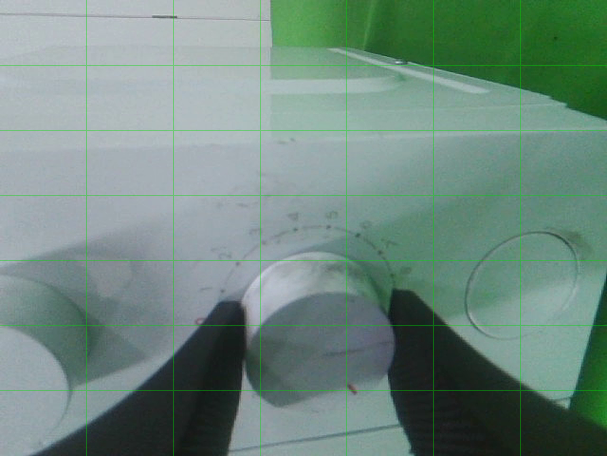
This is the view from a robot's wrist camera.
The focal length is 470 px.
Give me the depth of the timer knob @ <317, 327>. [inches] approx. 4.2 in
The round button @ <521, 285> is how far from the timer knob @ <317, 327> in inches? approx. 2.5 in
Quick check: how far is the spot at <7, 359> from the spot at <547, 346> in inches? approx. 5.6 in
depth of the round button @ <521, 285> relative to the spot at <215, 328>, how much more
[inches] approx. 1.2 in
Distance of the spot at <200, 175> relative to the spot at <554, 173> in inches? approx. 3.5 in
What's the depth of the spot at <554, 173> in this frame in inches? approx. 4.8 in
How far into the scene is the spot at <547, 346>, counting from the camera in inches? approx. 5.6 in
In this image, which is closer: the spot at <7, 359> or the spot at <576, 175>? the spot at <7, 359>
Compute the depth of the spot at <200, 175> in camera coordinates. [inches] approx. 4.2 in
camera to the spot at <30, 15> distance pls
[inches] approx. 30.0 in
